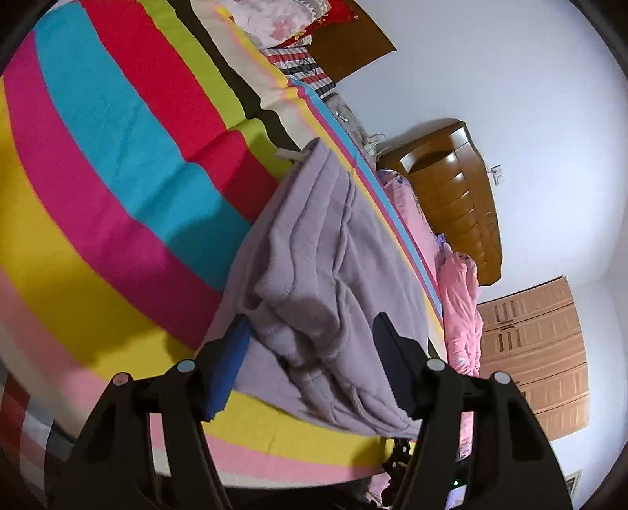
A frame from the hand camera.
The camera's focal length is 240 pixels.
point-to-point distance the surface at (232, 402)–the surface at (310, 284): 0.093 m.
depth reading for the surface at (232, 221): 0.178 m.
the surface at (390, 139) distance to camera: 1.497 m.
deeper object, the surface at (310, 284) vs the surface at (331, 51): The surface at (331, 51).
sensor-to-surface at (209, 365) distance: 0.075 m.
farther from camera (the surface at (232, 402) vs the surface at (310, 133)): The surface at (310, 133).
